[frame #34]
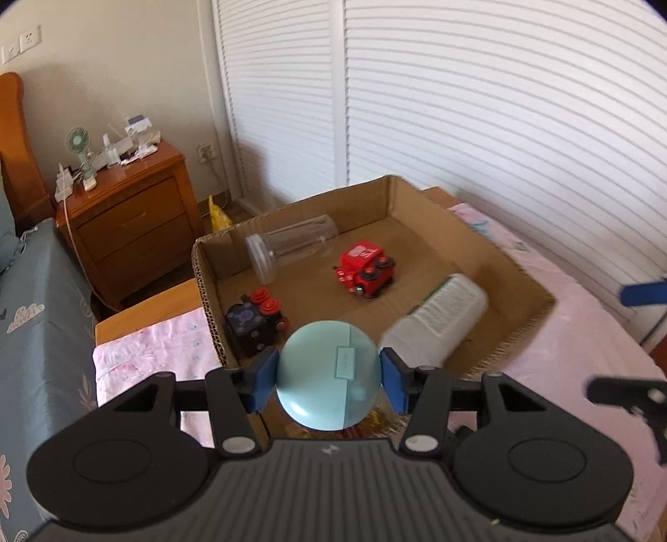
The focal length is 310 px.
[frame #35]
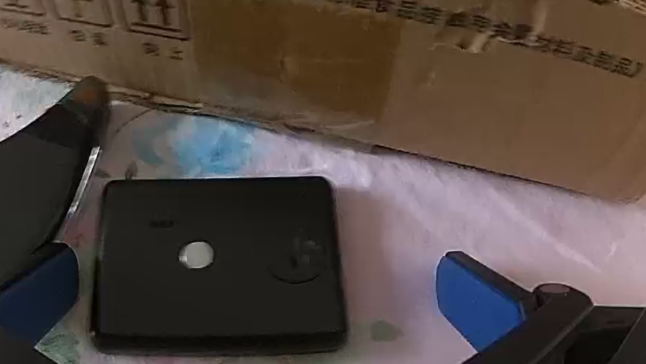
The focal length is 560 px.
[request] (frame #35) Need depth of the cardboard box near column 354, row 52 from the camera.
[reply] 14.0 centimeters
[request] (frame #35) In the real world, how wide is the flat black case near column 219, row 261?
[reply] 6.7 centimeters
